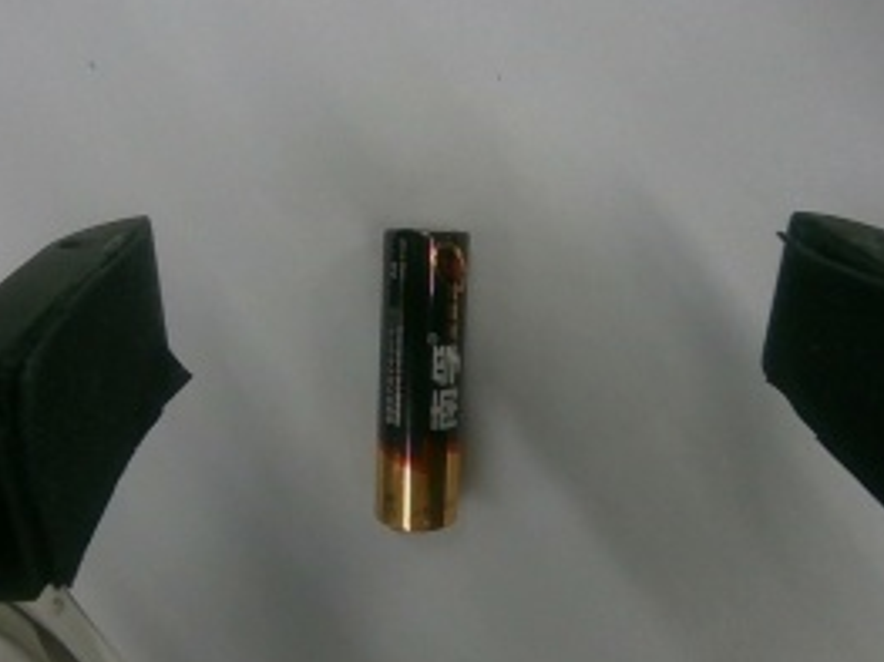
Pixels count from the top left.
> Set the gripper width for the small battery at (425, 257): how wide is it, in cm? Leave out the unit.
1.3
